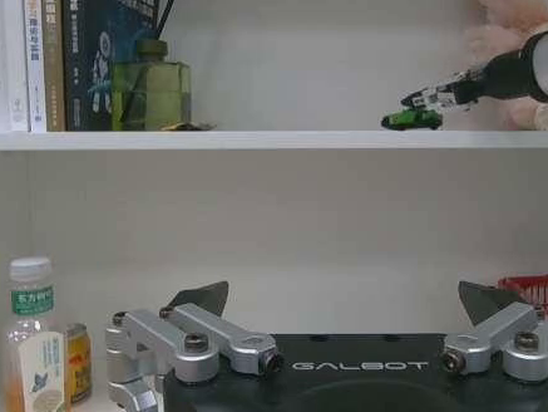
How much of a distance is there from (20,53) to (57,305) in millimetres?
403

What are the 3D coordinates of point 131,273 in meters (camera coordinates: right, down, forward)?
(-0.219, 0.103, 0.794)

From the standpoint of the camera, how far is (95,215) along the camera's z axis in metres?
0.78

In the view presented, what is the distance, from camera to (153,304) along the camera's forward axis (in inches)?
31.35

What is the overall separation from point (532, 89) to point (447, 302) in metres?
0.45

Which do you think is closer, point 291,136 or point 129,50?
point 291,136

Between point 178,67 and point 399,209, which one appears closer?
point 178,67

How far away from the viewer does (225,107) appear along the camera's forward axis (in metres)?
0.76

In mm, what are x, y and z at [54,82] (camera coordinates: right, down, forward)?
(-245, -139, 569)

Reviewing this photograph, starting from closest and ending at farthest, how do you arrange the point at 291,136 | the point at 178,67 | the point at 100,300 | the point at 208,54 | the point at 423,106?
the point at 291,136 < the point at 423,106 < the point at 178,67 < the point at 208,54 < the point at 100,300

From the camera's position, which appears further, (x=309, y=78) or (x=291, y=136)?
(x=309, y=78)

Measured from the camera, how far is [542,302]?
76.0 centimetres

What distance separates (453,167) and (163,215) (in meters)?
0.46

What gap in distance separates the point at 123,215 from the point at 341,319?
14.89 inches

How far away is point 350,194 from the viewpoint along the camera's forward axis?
0.77 metres

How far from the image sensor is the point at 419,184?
0.77 metres

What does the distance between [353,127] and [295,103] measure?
0.10 m

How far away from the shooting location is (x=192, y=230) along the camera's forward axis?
783 millimetres

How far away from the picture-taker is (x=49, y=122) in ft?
1.89

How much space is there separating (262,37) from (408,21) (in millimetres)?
226

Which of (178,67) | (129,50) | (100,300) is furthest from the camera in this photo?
(100,300)

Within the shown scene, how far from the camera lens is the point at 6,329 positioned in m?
0.57

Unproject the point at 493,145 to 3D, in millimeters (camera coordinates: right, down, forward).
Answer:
(240, -66, 517)
